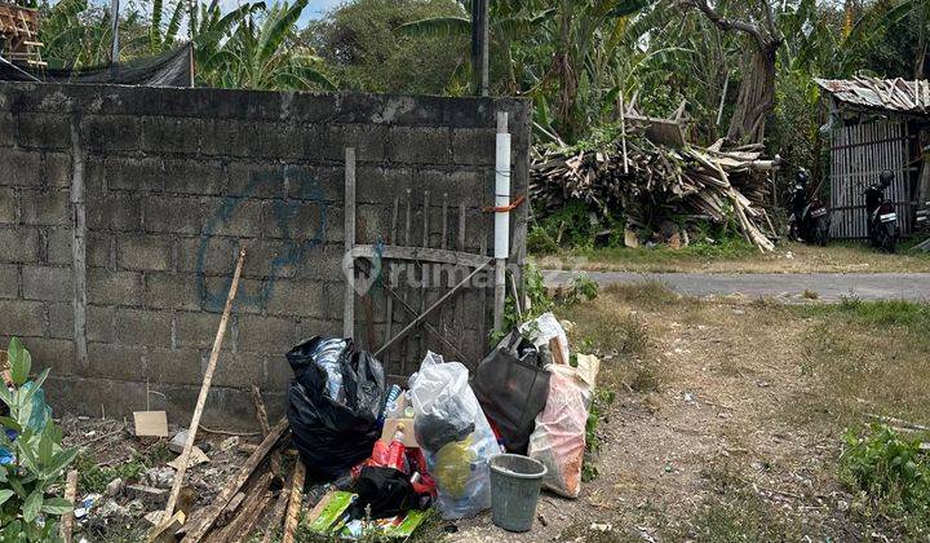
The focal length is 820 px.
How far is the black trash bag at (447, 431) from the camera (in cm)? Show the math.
Edges: (415, 420), (472, 432)
Actual size ≈ 32.0 cm
Size in the image = √((472 - 415)² + (432 - 420)²) = 58 px
Depth = focal length · actual size / size in the image = 820 · 32.0 / 58 = 452.4 cm
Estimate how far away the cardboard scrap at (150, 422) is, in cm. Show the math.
Edges: (133, 424), (168, 424)
Actual size ≈ 23.1 cm
Size in the image = 168 - 133 = 35 px
Depth = focal length · actual size / size in the image = 820 · 23.1 / 35 = 541.2 cm
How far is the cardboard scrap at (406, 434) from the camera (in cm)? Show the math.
Edges: (380, 437), (416, 437)
Actual size ≈ 21.2 cm
Size in the image = 416 - 380 = 36 px
Depth = focal length · actual size / size in the image = 820 · 21.2 / 36 = 482.9 cm
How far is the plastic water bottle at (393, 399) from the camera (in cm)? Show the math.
Edges: (398, 384), (386, 411)
Actual size ≈ 18.3 cm
Size in the image = √((398 - 386)² + (411 - 384)²) = 30 px
Depth = focal length · actual size / size in the image = 820 · 18.3 / 30 = 500.2 cm
